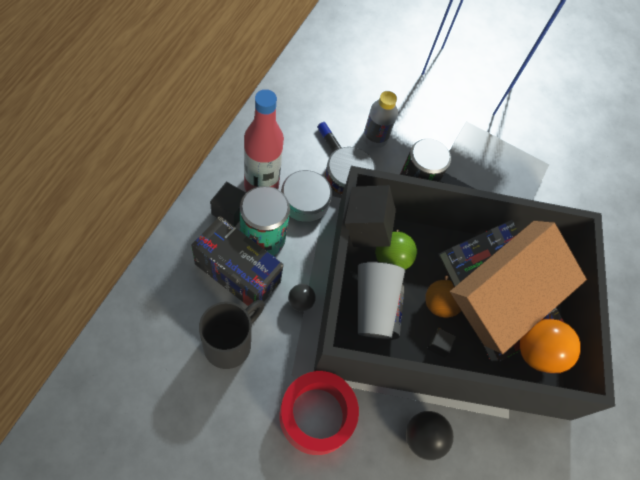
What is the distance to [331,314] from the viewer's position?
80.8cm

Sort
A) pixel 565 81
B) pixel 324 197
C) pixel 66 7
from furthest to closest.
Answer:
pixel 66 7 > pixel 565 81 > pixel 324 197

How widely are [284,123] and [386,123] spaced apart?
0.190m

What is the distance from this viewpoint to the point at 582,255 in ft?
3.088

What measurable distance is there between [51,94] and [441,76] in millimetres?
1247

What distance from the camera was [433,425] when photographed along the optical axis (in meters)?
0.814

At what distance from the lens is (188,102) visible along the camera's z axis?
1864mm

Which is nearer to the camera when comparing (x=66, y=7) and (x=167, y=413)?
(x=167, y=413)

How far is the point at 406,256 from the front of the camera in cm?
88.4

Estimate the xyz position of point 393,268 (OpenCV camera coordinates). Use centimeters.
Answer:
(10.4, 4.0, 84.4)

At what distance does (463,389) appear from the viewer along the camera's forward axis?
837 millimetres

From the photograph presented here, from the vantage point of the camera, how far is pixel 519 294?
2.699ft

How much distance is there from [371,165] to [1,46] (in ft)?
4.812

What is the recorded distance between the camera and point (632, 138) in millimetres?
1162

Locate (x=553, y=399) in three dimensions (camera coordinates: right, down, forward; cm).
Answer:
(31.9, 21.8, 81.3)

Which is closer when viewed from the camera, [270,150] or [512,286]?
[512,286]

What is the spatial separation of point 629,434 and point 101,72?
1722 mm
